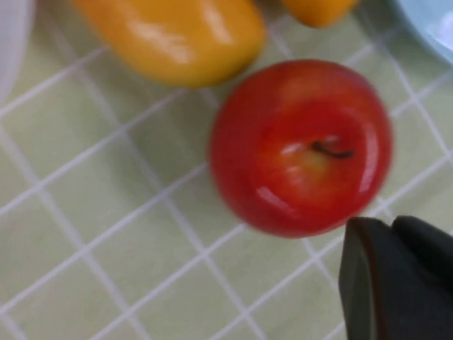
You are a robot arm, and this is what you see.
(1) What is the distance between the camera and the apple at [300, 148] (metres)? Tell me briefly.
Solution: The apple at [300, 148] has a depth from the camera of 0.20 m.
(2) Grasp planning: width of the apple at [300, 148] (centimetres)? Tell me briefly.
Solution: The width across the apple at [300, 148] works out to 8 cm.
